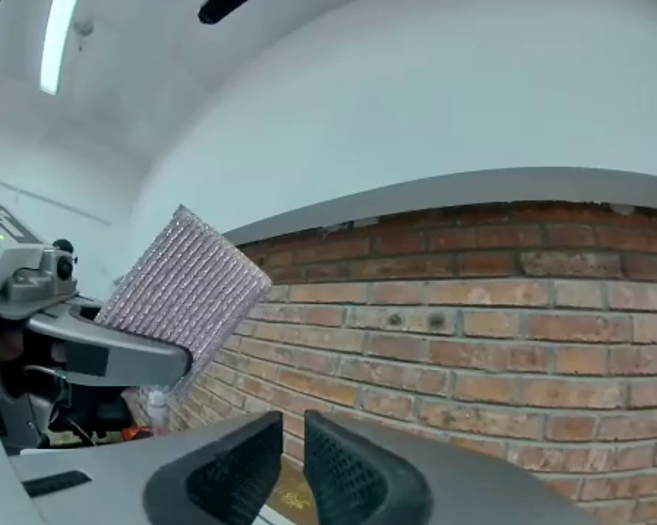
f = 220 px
Input: the spot at x=275, y=263 further from lens than the spot at x=482, y=261
(yes/no)
Output: Yes
Input: What's the 3D distance the spot at x=482, y=261 to the spot at x=130, y=193? Roughly is fine.
Output: 357 cm
Input: From the camera's viewpoint, is the spot at x=255, y=410 closer in than the spot at x=160, y=208? (yes/no)
Output: Yes
Input: How far apart are the spot at x=275, y=263 and the spot at x=401, y=306 in real space, point to point? Roughly is fine.
Output: 42 cm
Input: What's the camera depth reading for the spot at x=130, y=193? Roughly is fine.
Output: 226 cm
